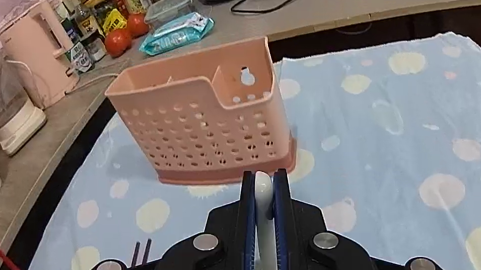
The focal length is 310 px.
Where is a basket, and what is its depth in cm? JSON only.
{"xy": [205, 113], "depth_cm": 31.1}
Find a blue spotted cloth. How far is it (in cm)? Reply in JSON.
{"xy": [420, 155], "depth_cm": 31.2}
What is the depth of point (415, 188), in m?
0.28
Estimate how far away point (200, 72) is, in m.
0.35
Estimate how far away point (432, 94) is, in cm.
37.9
